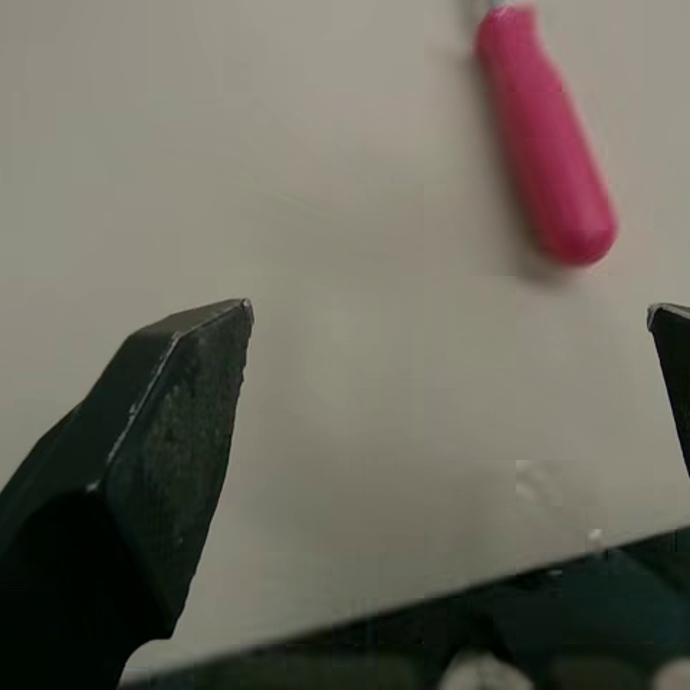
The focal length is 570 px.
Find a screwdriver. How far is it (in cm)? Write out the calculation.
Location: (557, 176)
Edges: (505, 146), (577, 118)
Span in pixels = sqrt((577 - 505)^2 + (146 - 118)^2) = 77 px
True span: about 2.5 cm
Depth = focal length * true span / span in pixels = 570 * 2.5 / 77 = 18.5 cm
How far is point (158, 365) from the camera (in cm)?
6.5
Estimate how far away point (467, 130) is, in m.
0.191
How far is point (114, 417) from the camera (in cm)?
5.8
